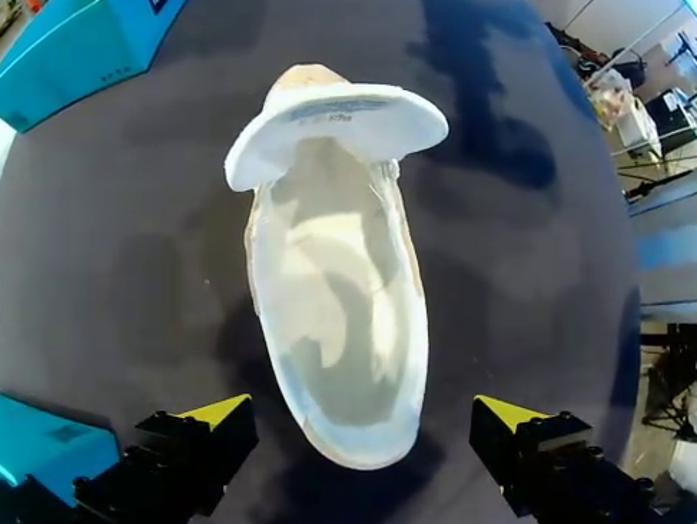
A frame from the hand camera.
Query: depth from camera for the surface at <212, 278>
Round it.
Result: Approx. 23 cm
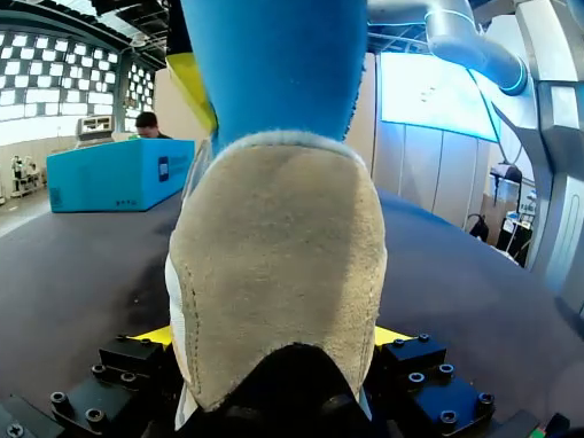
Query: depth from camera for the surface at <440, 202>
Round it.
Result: Approx. 230 cm
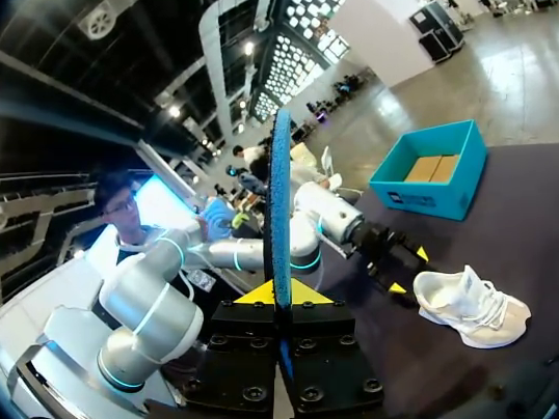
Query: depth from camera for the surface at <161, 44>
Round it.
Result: Approx. 351 cm
